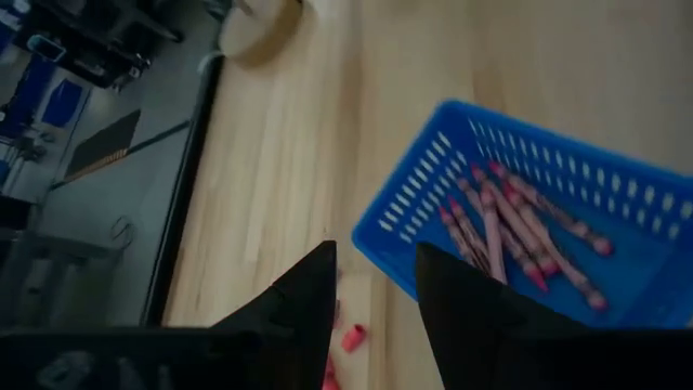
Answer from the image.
Where along the depth axis is pixel (47, 55), counting from the camera in millimeters?

3277 millimetres.

In terms of distance to the camera, which is greater: pixel (481, 238) or pixel (171, 152)?

Pixel (171, 152).

Which sits closer to the camera, pixel (668, 48) or pixel (53, 89), in this frame?

Pixel (668, 48).

What is the distance between the camera and pixel (612, 46) in millimeters?

232 millimetres.

Roughly how far is pixel (537, 106) from pixel (668, 48) in the actual scene in millimeters?

76 millimetres.

Q: distance between pixel (47, 55) and pixel (53, 89) in millimeters?

771 millimetres.

How far does pixel (537, 106) lie from the point of view of this shot in millimeters?

247 millimetres.

Using depth, how far is pixel (171, 152) from pixel (481, 238) in millimeters?

2728 millimetres.

